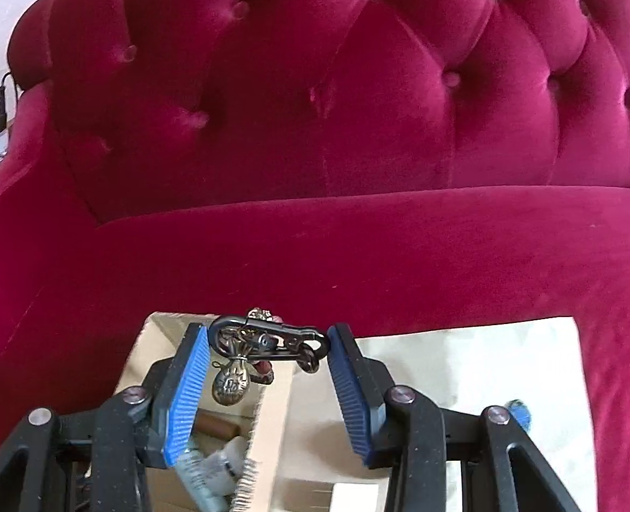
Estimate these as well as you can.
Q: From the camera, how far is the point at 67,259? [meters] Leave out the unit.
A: 0.449
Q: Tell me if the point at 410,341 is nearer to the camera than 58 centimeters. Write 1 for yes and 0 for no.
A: 1
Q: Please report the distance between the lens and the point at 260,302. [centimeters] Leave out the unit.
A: 33.3
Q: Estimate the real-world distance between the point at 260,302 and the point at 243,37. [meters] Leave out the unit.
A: 0.334
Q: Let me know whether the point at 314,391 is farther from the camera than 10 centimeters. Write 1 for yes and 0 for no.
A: 1
